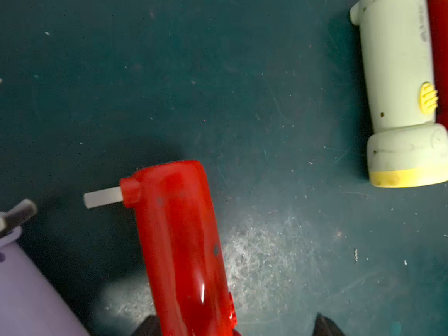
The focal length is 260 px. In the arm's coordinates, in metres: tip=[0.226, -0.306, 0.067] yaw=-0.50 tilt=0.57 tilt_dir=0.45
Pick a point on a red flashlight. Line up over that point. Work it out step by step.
Red flashlight: at (187, 266)
Going straight down, the gripper lands at: (226, 313)
Gap right in the image ~ -0.016 m
Gap up in the image ~ 0.021 m
Image right, in the arm's axes = (cos(yaw), sin(yaw)) = (cos(-0.50), sin(-0.50)) = (0.878, -0.479)
Image up, in the arm's axes = (-sin(yaw), cos(yaw)) = (0.479, 0.878)
Move = gap right * image right + gap up * image up = -0.016 * (0.878, -0.479) + 0.021 * (0.479, 0.878) = (-0.004, 0.026) m
Target = tip + move = (0.226, -0.306) + (-0.004, 0.026) = (0.222, -0.280) m
Distance to move = sqrt((-0.004)**2 + 0.026**2) = 0.026 m
Already lined up (within 0.02 m)? 0.026 >= 0.02, so no
